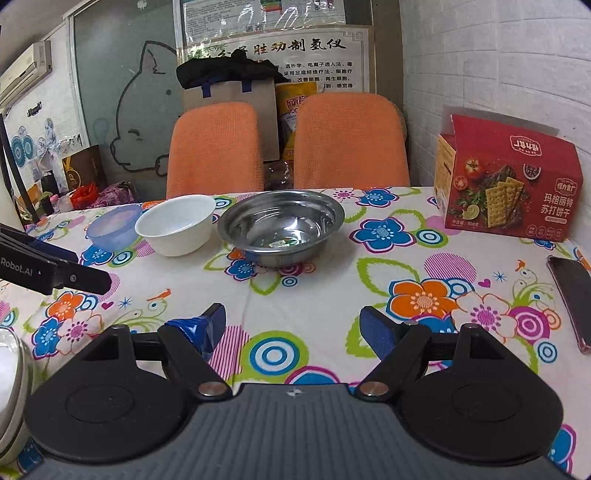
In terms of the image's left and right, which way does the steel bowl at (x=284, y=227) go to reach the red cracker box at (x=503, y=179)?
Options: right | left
right
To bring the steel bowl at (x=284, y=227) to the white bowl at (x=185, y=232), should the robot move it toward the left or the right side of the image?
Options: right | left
left
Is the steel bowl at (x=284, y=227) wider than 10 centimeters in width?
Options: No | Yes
Yes
